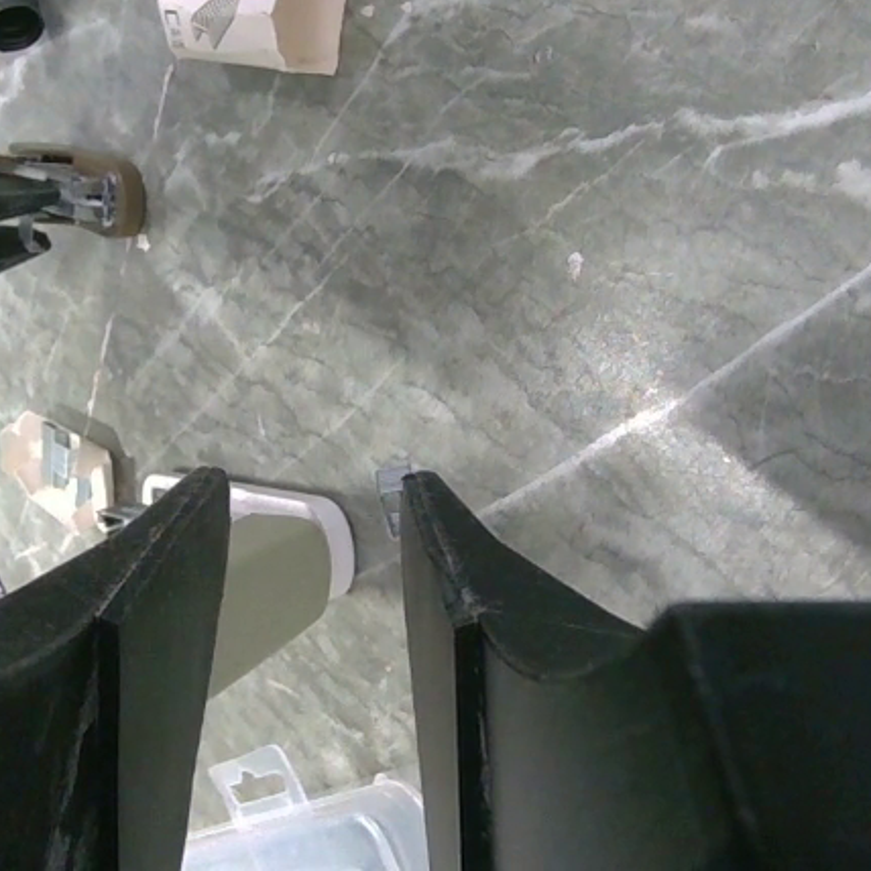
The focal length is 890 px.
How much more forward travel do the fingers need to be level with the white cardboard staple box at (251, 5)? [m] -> roughly 0.124 m
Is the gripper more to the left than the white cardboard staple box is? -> no
